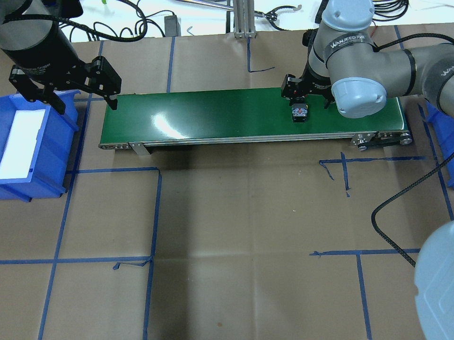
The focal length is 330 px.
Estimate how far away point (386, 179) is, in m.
0.848
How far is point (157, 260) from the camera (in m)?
0.797
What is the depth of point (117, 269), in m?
0.791
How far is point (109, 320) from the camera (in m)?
0.743
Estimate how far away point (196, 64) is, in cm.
104.1
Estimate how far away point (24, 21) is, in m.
0.378
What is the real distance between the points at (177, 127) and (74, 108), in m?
0.335
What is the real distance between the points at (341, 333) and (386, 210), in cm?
30.4
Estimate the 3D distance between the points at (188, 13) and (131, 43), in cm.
27.9
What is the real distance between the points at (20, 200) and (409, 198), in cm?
100.6
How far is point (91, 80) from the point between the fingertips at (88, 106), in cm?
7.3
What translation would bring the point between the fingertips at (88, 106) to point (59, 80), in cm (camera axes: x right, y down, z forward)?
-0.5, -2.3, -8.2
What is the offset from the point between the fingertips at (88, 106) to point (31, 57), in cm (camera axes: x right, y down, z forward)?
0.3, -3.2, -15.9
